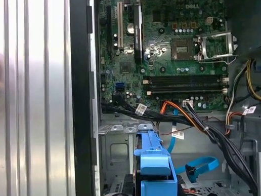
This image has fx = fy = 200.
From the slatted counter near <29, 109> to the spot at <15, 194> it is 171 millimeters.
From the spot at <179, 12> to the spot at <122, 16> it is 111 millimeters.
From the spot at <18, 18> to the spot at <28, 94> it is 156 millimeters.
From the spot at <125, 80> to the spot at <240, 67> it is 227 millimeters.
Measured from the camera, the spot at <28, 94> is 410 millimeters away.
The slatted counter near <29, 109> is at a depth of 408 millimeters.
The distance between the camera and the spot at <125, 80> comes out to 384 millimeters.
